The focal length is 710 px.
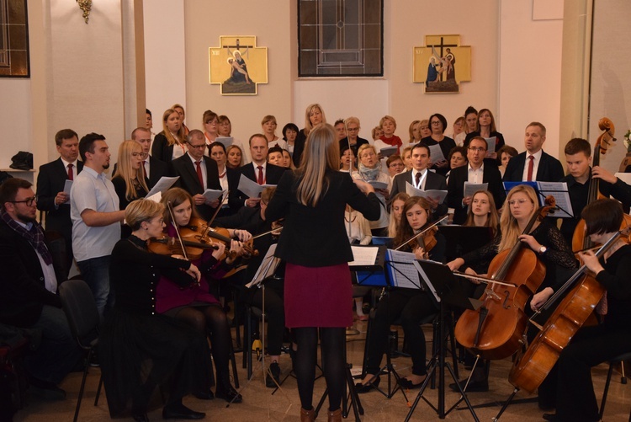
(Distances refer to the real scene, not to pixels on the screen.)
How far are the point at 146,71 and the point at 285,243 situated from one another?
8.07 meters

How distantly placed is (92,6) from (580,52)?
188 inches

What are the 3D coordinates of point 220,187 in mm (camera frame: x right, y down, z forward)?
(-885, -220, 6652)

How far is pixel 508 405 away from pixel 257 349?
2.00 metres

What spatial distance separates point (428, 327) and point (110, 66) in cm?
384

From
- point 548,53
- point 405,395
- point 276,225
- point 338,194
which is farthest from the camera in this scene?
point 548,53

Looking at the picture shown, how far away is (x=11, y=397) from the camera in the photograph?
420 centimetres

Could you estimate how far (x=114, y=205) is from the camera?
5371 millimetres

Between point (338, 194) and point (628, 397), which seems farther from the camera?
point (628, 397)

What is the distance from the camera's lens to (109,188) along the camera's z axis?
5.38 meters

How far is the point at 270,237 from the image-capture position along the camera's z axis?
18.2 ft

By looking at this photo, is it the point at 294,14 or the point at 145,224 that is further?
the point at 294,14

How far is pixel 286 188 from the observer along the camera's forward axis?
3.82 m

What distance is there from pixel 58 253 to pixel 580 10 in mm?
5504

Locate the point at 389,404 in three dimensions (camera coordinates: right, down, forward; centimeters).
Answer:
(48, 126, 463)

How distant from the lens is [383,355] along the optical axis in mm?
5301

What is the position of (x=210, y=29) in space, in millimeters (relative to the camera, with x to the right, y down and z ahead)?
(-1662, -2883, 11289)

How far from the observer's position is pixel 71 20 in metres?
6.38

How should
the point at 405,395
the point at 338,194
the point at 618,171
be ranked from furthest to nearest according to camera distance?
the point at 618,171, the point at 405,395, the point at 338,194

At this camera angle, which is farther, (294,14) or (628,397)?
(294,14)

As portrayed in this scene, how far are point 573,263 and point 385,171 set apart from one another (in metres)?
3.54

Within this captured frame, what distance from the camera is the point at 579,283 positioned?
163 inches

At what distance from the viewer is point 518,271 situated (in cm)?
452
